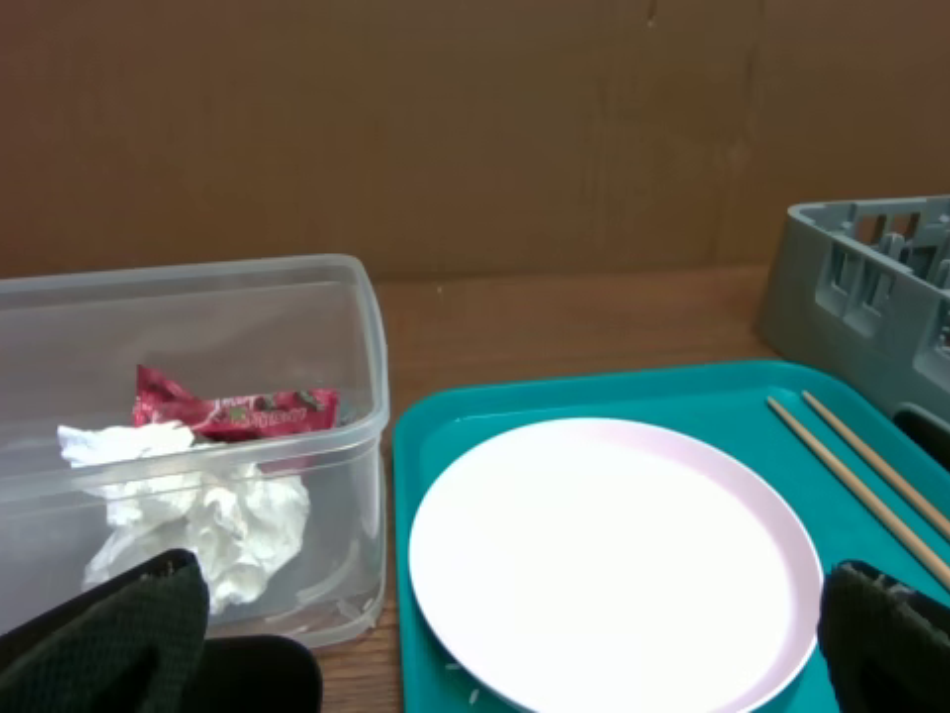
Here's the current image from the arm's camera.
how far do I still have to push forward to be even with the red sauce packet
22.1cm
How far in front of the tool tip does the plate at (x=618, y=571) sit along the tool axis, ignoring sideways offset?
15.7cm
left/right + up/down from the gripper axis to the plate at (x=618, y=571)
Right 4.8cm and down 15.1cm
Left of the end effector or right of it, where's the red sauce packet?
Left
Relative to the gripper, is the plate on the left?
No
